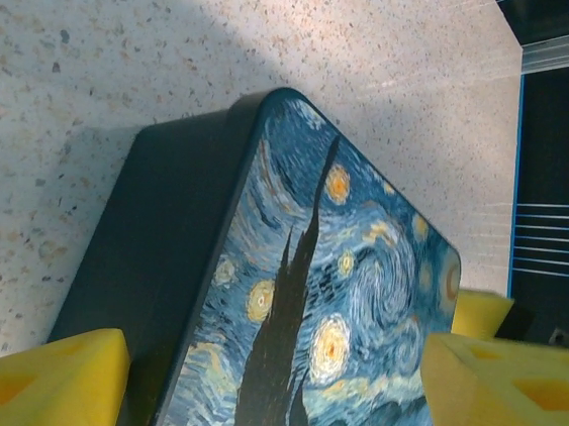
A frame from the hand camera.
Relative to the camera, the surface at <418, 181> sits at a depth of 14.2 inches.
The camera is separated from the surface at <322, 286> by 5.0 inches.
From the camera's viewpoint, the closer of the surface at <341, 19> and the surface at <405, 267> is the surface at <405, 267>.
